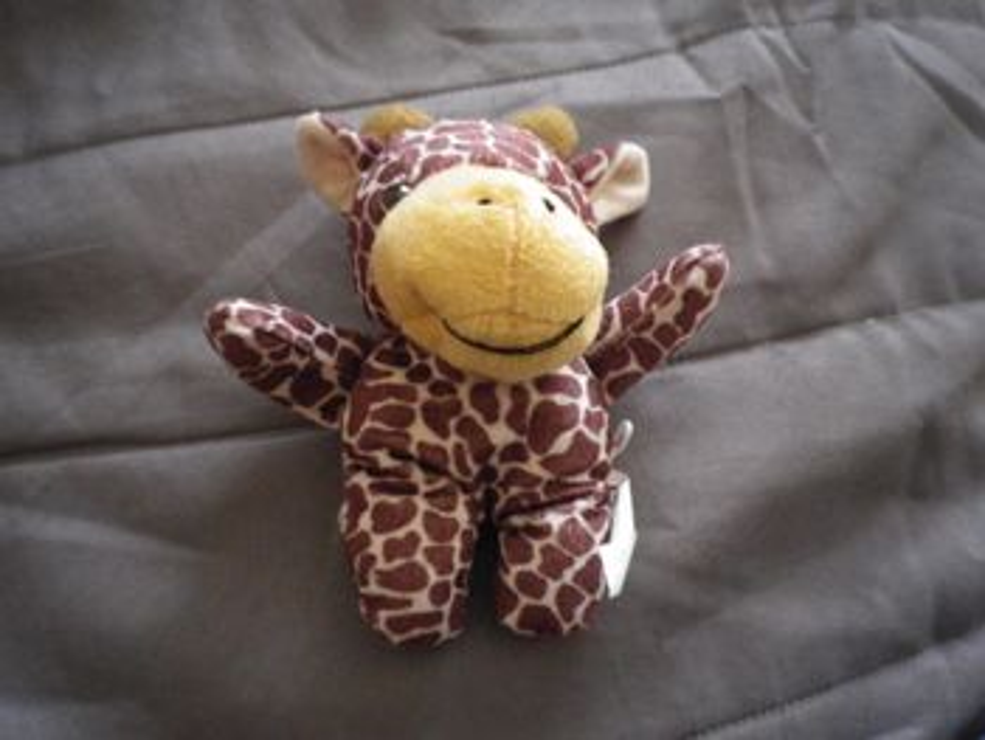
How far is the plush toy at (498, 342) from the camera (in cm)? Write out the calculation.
Opposite edges: (403, 106), (403, 643)
Physical size ≈ 17.2 cm
Apparent size = 643 − 106 = 537 px
Focal length ≈ 800 px
Depth = focal length × physical size ÷ apparent size = 800 × 17.2 ÷ 537 = 25.6 cm
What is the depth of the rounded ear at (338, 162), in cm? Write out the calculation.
Opposite edges: (296, 122), (371, 160)
Physical size ≈ 2.8 cm
Apparent size = √((371 − 296)² + (160 − 122)²) = 84 px
Depth = focal length × physical size ÷ apparent size = 800 × 2.8 ÷ 84 = 26.7 cm
